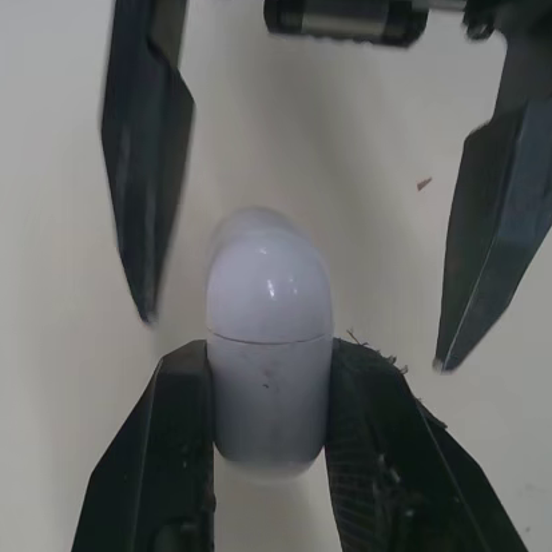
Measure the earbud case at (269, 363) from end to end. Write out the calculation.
Real size ≈ 4.2 cm
Edge pixels: (269, 210), (269, 469)
Apparent size = 469 - 210 = 259 px
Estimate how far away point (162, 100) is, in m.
0.098
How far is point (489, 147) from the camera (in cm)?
9.5
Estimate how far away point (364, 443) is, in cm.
6.8
